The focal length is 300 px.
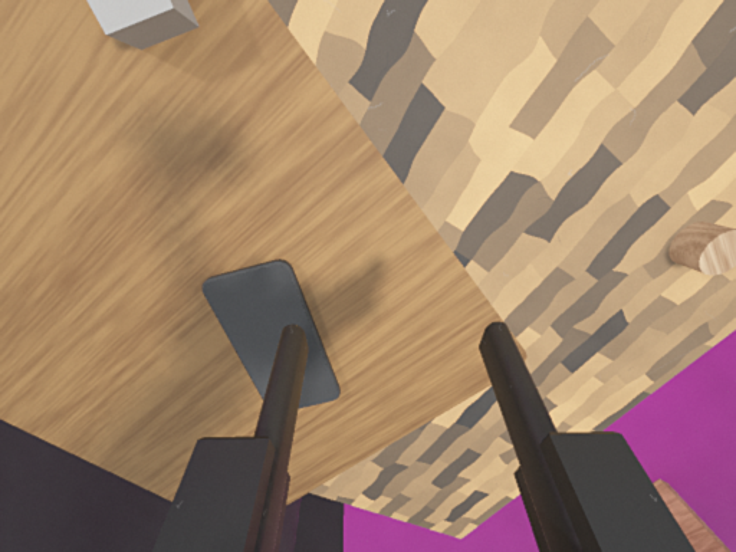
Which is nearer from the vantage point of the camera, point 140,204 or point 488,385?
point 140,204

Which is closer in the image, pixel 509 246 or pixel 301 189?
pixel 301 189

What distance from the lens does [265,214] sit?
205 mm

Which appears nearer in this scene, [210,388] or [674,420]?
[210,388]

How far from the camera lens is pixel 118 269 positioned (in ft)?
0.706

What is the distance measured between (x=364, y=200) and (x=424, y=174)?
0.145ft

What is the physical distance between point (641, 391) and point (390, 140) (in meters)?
0.351

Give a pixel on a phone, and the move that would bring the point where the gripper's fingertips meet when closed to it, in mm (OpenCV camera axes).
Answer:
(260,321), offset (-94, 11, 109)

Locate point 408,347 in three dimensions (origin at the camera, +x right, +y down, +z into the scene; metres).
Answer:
(0.036, 0.062, 0.260)

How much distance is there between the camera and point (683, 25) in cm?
17.3

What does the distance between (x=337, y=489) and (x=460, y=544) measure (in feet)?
6.364

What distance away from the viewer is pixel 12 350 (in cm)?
23.8

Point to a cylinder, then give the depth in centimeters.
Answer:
(705,247), 21.0 centimeters

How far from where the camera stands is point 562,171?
204 mm

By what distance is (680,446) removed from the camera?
141.9 centimetres

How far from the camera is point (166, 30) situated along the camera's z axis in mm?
153

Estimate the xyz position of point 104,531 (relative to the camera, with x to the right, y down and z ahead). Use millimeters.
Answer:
(-407, 394, 458)

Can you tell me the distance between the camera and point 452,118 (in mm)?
186

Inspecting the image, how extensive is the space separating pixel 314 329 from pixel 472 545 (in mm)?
2191
